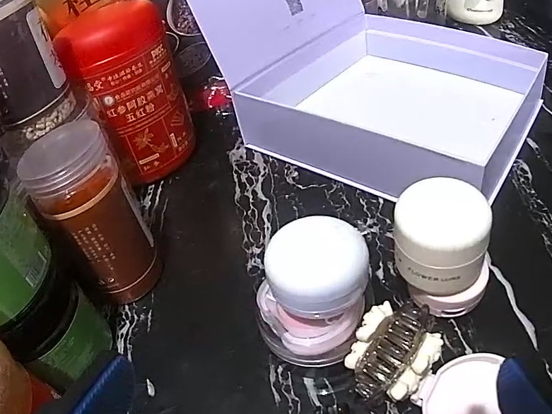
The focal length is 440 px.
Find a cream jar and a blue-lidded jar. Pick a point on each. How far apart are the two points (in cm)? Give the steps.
Cream jar: pixel (442, 231), depth ≈ 21.2 cm
Blue-lidded jar: pixel (316, 265), depth ≈ 19.5 cm
Difference in the image plane ≈ 6.5 cm
Depth difference = 21.2 − 19.5 = 1.7 cm
Total distance = √(difference in the image plane² + depth difference²) = √(6.5² + 1.7²) = 6.7 cm
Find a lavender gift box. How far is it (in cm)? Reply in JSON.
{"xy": [387, 102], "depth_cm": 42.5}
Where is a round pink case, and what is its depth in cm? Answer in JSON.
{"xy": [464, 407], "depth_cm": 19.5}
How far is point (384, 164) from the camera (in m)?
0.309
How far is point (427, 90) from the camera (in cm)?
43.7
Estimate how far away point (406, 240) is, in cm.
21.9
